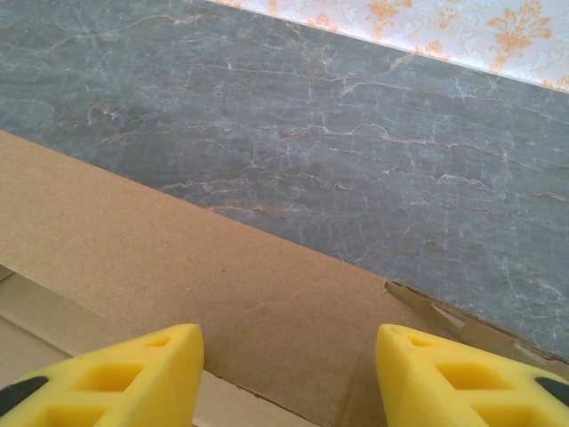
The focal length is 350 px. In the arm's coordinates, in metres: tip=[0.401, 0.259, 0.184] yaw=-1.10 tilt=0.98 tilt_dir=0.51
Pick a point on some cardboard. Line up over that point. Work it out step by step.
Cardboard: pixel (289, 316)
Spot straight below the gripper: (292, 349)
Offset right in the picture ≈ 0.000 m
Offset up in the picture ≈ 0.010 m
Picture right, in the arm's axes = (cos(yaw), sin(yaw)) = (cos(-1.10), sin(-1.10)) = (0.454, -0.891)
Picture up, in the arm's axes = (-sin(yaw), cos(yaw)) = (0.891, 0.454)
Move = offset right × picture right + offset up × picture up = 0.000 × (0.454, -0.891) + 0.010 × (0.891, 0.454) = (0.009, 0.005) m
Goal = tip + move = (0.401, 0.259) + (0.009, 0.005) = (0.410, 0.264) m
Length of the move = √(0.009² + 0.005²) = 0.010 m
Lined up to begin with (within 0.02 m)? 0.010 < 0.02, so yes
